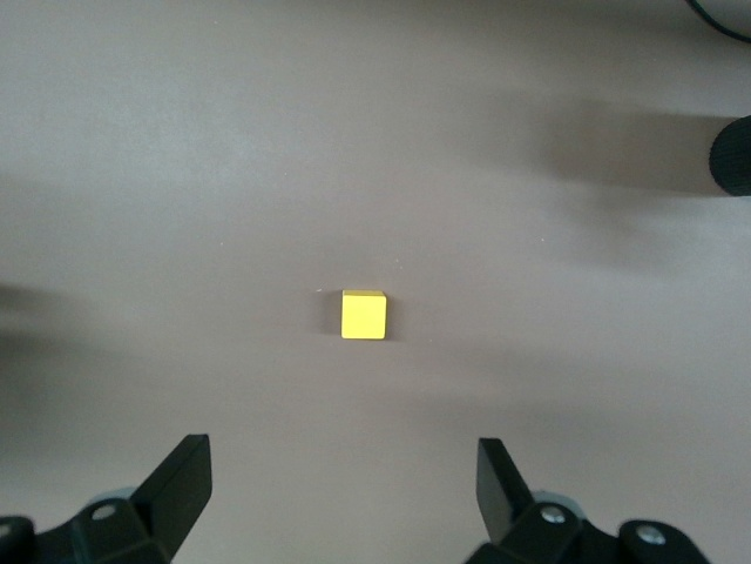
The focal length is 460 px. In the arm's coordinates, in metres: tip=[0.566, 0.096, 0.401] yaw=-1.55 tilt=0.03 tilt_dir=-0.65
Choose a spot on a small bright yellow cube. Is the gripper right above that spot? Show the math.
Small bright yellow cube: pixel (364, 306)
Going straight down, the gripper lands at: (360, 307)
Error right in the image ≈ 0.005 m
Error up in the image ≈ 0.001 m
Image right, in the arm's axes = (cos(yaw), sin(yaw)) = (cos(-1.55), sin(-1.55)) = (0.021, -1.000)
Image up, in the arm's axes = (-sin(yaw), cos(yaw)) = (1.000, 0.021)
Move = error right × image right + error up × image up = 0.005 × (0.021, -1.000) + 0.001 × (1.000, 0.021) = (0.001, -0.005) m
Target = tip + move = (0.566, 0.096) + (0.001, -0.005) = (0.567, 0.091) m
Length of the move = √(0.001² + (-0.005)²) = 0.005 m
Lined up (within 0.02 m)? 0.005 < 0.02, so yes
